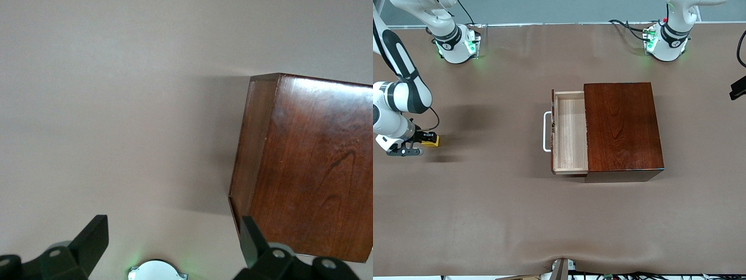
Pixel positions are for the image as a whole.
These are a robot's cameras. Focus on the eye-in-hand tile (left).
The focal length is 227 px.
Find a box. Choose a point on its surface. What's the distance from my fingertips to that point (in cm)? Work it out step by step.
Where the fingertips would meet: at (174, 228), depth ≈ 16.4 cm
Box: at (309, 175), depth ≈ 41.4 cm
Ahead = object depth - fingertip depth = 41.4 - 16.4 = 25.0 cm
Right of the fingertips ≈ 23.3 cm
Down from the fingertips ≈ -0.1 cm
Straight-line distance = √(ahead² + right² + down²) = √(25.0² + 23.3² + (-0.1)²) = 34.2 cm
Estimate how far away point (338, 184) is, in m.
0.416
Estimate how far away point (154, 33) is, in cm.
55.8
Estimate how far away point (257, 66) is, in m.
0.568
